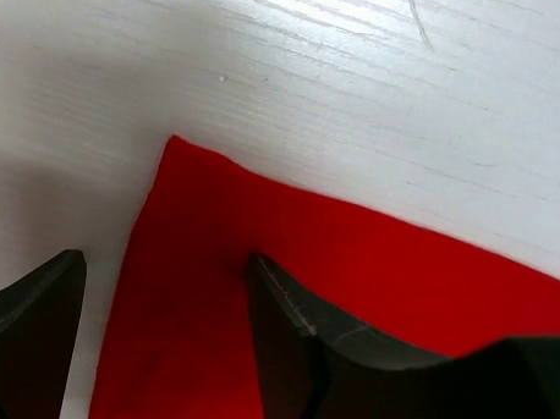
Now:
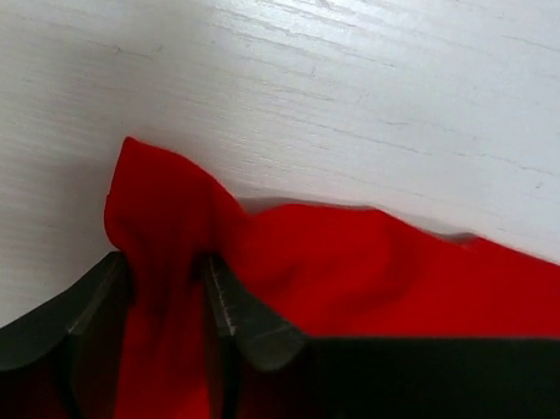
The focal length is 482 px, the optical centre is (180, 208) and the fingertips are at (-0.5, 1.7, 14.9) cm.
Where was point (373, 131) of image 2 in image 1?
[461, 171]
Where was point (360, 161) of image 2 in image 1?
[445, 199]
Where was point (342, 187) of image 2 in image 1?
[425, 222]
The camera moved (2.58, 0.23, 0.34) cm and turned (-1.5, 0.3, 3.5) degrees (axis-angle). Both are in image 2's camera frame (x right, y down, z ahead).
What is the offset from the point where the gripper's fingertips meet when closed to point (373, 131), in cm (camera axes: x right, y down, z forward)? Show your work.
In image 1: (461, 171)
Lens distortion: small
Corrected for the turn = (461, 171) rotated by (1.5, -0.3, -3.5) degrees = (455, 141)
Shift in x = 455 - 373 = 82 px
Pixels from centre = 455 - 180 = 275 px
Depth = (focal length × move right - pixels from centre × move ahead) / shift = (482 × 2.58 - 275 × 0.34) / 82 = (1243.56 - 93.5) / 82 = 1150.06 / 82 = 14.0 cm
Right of the camera = (x - centre x) × depth / focal length = (373 - 180) × 14.0 / 482 = 5.6 cm
Down from the camera = (y - centre y) × depth / focal length = (131 - 208) × 14.0 / 482 = -2.2 cm
Offset = (right, down, depth) - fingertips = (5.6, -2.2, 14.0) - (-0.5, 1.7, 14.9) = (6.1, -3.9, -0.9) cm
If I closed now, would that point be between the fingertips? no
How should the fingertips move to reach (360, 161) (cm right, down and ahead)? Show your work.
In image 1: (445, 199)
Lens distortion: small
Corrected for the turn = (445, 199) rotated by (1.5, -0.3, -3.5) degrees = (441, 170)
Shift in x = 441 - 360 = 81 px
Pixels from centre = 441 - 180 = 261 px
Depth = (focal length × move right - pixels from centre × move ahead) / shift = (482 × 2.58 - 261 × 0.34) / 81 = (1243.56 - 88.74) / 81 = 1154.82 / 81 = 14.3 cm
Right of the camera = (x - centre x) × depth / focal length = (360 - 180) × 14.3 / 482 = 5.3 cm
Down from the camera = (y - centre y) × depth / focal length = (161 - 208) × 14.3 / 482 = -1.4 cm
Offset = (right, down, depth) - fingertips = (5.3, -1.4, 14.3) - (-0.5, 1.7, 14.9) = (5.8, -3.1, -0.6) cm
If I closed now, would that point be between the fingertips? no
